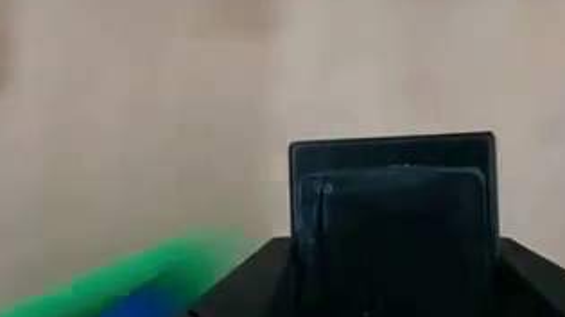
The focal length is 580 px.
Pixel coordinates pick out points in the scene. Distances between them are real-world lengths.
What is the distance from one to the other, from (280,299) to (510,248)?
4.3 centimetres

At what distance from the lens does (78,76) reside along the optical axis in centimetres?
20.2

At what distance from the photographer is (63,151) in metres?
0.20

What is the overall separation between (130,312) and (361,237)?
12.8 centimetres

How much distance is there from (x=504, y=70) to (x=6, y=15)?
17.7 centimetres

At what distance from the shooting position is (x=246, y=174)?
20.3cm

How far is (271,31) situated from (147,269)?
93mm

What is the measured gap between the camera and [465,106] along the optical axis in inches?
8.26

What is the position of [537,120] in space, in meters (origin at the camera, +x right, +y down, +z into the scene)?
(0.096, -0.014, 0.211)

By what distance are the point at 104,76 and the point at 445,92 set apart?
12.0 centimetres

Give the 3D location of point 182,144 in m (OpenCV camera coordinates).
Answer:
(-0.034, -0.005, 0.203)

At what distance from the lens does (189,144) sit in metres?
0.20

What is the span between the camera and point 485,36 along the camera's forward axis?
0.697 feet

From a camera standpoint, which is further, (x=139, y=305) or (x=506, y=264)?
(x=139, y=305)

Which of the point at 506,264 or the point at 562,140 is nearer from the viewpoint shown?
the point at 506,264

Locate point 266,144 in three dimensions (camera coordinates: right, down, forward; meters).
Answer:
(-0.005, -0.005, 0.204)

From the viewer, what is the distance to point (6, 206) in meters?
0.20

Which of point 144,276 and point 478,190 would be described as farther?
point 144,276

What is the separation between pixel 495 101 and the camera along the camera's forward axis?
0.21 meters

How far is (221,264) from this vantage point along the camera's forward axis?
7.89 inches

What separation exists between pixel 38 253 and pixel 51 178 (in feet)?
0.08
